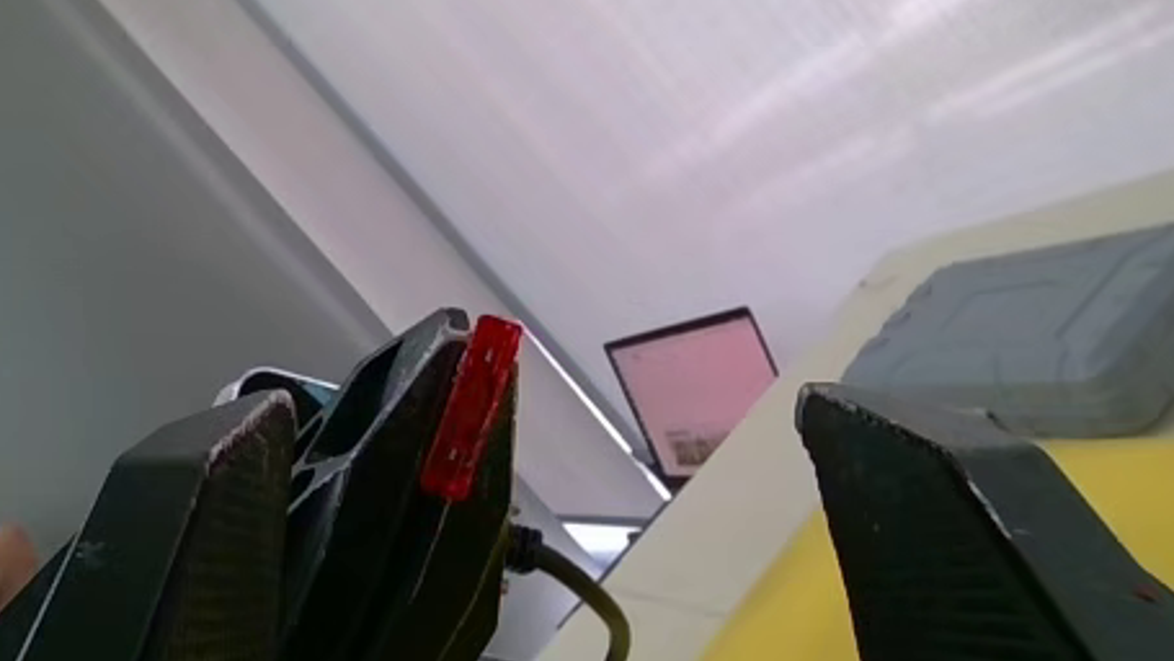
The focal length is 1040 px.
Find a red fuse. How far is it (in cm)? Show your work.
Location: (470, 404)
Endpoints: (442, 497), (504, 322)
Size in the image = √((504 − 442)² + (497 − 322)²) = 186 px
True size ≈ 2.2 cm
Distance from the camera = focal length × true size / size in the image = 1040 × 2.2 / 186 = 12.3 cm
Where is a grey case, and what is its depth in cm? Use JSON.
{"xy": [1064, 329], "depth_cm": 55.5}
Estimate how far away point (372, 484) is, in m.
0.130
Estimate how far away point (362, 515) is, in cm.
13.2
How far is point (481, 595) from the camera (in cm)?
13.6
